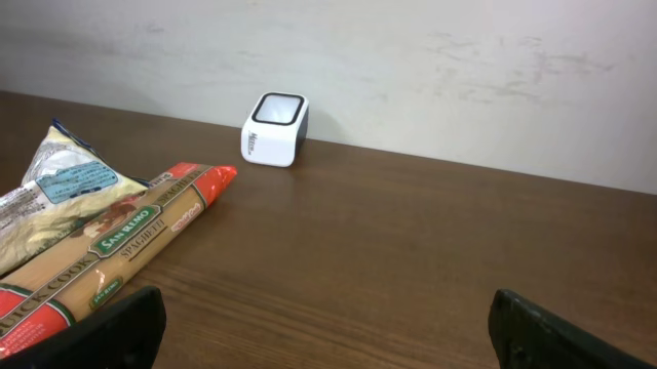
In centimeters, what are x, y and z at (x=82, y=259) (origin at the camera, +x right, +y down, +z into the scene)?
(-21.3, 6.7, 28.9)

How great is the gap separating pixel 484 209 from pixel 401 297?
0.746ft

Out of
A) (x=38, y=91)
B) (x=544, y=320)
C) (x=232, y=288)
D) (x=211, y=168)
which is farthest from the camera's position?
(x=38, y=91)

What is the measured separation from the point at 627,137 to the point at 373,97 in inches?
16.11

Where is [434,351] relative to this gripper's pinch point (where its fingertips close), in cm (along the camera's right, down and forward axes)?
(9.0, 10.4, 17.8)

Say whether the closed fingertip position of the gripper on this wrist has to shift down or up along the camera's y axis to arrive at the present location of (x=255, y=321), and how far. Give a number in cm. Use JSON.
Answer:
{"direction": "down", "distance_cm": 8.5}

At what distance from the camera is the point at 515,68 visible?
1.698 ft

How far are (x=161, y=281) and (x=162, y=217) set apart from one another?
0.065 m

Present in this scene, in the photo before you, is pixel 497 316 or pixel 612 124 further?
pixel 612 124

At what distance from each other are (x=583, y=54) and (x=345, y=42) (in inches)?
14.16

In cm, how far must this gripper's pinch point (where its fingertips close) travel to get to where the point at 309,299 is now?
23.0

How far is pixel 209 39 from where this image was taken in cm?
62.2

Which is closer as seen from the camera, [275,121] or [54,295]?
[54,295]

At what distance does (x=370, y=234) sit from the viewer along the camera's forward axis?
408 mm

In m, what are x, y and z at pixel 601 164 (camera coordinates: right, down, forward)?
(0.461, -0.031, 0.552)

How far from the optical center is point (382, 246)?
38.7cm

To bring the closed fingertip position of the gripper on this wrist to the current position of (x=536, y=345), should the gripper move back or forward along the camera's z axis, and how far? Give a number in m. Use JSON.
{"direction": "back", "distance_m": 0.020}

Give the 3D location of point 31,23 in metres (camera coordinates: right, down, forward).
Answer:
(-0.628, -0.342, 0.706)

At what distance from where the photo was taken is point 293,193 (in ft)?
1.571

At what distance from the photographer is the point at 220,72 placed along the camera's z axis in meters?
0.647

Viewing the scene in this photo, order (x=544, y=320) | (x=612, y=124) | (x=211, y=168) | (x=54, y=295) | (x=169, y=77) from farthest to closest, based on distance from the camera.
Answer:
(x=169, y=77)
(x=612, y=124)
(x=211, y=168)
(x=54, y=295)
(x=544, y=320)

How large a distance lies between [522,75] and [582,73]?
0.083m

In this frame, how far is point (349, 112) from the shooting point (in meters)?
0.618

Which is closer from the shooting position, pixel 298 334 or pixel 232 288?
pixel 298 334

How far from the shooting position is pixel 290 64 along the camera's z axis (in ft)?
1.984

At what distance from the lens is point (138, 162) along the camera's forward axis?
0.531 meters

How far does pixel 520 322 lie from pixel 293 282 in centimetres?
27.1
